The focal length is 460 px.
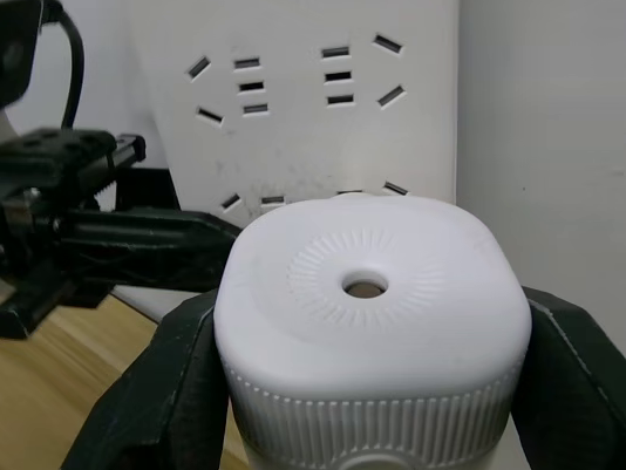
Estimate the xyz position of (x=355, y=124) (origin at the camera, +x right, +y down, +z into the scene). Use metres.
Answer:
(0.012, -0.030, 0.127)

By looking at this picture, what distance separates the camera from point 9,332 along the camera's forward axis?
12.8 centimetres

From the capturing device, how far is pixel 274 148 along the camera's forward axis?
0.131m

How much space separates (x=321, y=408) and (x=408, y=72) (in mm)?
89

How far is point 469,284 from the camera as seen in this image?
81 millimetres

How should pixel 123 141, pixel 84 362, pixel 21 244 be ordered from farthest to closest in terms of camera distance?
1. pixel 84 362
2. pixel 123 141
3. pixel 21 244

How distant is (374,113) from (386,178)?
0.019m

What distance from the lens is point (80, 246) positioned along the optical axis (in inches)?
5.47

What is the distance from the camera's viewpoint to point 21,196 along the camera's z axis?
13.7 cm

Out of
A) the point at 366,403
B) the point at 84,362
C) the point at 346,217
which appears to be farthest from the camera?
the point at 84,362

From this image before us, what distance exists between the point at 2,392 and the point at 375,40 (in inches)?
18.41

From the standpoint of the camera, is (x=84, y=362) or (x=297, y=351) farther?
(x=84, y=362)

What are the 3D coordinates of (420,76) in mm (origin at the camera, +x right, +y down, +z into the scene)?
(28, -41, 119)

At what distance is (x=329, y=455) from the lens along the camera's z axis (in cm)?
7.2

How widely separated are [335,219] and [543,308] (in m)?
0.044

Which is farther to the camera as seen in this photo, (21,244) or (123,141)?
(123,141)

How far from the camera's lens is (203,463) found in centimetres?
7.1

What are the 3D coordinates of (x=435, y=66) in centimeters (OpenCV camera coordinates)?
(3.1, -4.3, 11.8)

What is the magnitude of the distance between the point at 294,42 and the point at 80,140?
0.088 m

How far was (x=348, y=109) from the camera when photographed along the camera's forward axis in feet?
0.410

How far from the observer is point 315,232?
96 millimetres

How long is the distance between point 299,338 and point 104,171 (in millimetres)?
123

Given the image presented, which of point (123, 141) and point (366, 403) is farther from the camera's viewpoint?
point (123, 141)
